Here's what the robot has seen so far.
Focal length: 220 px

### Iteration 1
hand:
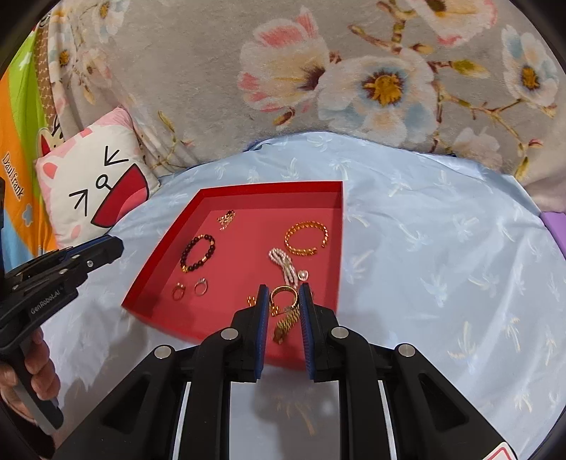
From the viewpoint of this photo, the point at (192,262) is 0.301 metres away.

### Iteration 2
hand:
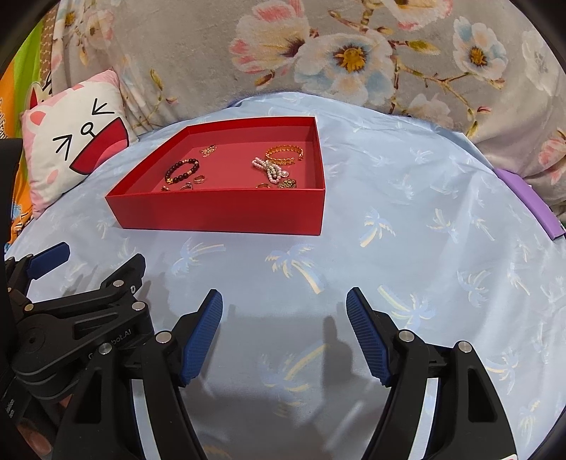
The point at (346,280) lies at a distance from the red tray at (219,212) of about 0.122 metres.
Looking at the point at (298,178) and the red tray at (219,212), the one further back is the point at (298,178).
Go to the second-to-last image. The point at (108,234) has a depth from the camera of 0.427 metres.
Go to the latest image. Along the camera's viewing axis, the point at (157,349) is 0.061 metres out.
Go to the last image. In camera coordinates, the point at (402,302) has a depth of 0.144 metres.
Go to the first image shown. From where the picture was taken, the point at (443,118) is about 0.268 metres away.
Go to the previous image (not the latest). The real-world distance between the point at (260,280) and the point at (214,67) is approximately 0.383 metres.
